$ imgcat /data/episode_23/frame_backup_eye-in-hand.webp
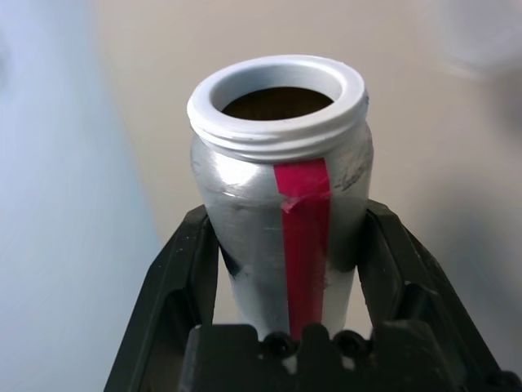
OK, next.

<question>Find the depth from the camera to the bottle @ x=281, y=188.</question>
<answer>7.6 centimeters</answer>
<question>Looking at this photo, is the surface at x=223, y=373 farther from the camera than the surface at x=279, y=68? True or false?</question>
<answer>False</answer>
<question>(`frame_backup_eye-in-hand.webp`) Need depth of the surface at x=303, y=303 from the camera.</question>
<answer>10.3 centimeters</answer>
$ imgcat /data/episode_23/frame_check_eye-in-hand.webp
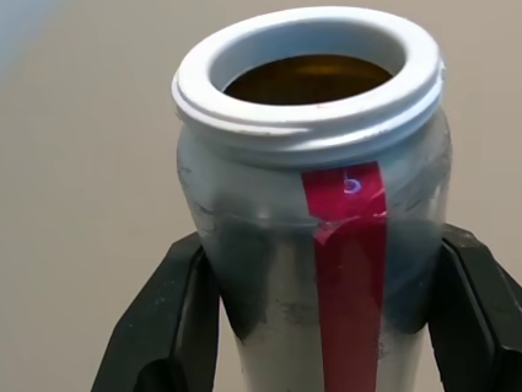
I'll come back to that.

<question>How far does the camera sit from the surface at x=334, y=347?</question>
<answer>9.3 centimeters</answer>
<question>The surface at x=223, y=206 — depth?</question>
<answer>8.2 centimeters</answer>
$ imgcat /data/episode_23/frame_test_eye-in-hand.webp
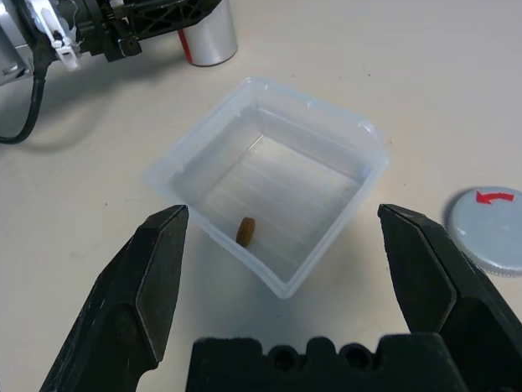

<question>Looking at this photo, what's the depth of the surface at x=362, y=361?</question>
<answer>6.2 centimeters</answer>
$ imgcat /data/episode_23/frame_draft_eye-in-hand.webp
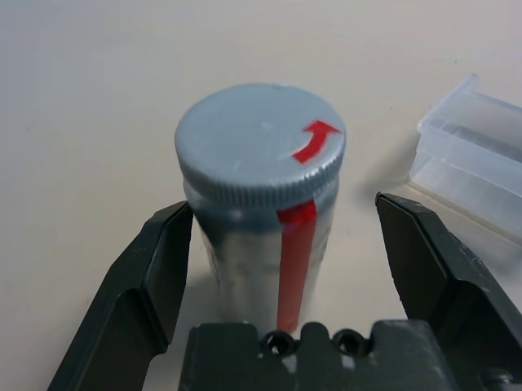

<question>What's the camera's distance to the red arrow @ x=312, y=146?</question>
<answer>9.4 centimeters</answer>
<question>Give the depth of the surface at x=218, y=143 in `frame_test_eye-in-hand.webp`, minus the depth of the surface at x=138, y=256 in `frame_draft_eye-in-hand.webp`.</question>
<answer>15.0 centimeters</answer>
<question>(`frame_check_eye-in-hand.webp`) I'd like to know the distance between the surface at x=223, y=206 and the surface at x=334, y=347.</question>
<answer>3.6 centimeters</answer>
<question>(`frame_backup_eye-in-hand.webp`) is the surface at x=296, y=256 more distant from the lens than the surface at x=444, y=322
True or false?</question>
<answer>True</answer>
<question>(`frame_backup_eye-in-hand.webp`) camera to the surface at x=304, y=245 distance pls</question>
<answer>8.6 centimeters</answer>
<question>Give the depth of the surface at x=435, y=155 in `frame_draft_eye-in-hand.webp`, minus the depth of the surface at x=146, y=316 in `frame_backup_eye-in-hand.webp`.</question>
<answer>18.1 centimeters</answer>
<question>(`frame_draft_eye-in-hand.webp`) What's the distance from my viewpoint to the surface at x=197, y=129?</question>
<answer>10.0 centimeters</answer>
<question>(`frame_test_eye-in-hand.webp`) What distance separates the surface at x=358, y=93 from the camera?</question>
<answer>27.1 centimeters</answer>
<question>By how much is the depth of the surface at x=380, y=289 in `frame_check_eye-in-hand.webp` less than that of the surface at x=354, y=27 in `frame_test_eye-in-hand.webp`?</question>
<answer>23.5 centimeters</answer>
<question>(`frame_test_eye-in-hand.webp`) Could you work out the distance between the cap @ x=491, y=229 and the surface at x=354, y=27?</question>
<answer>23.3 centimeters</answer>
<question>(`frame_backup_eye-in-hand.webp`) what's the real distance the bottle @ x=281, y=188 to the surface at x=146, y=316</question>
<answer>4.3 centimeters</answer>
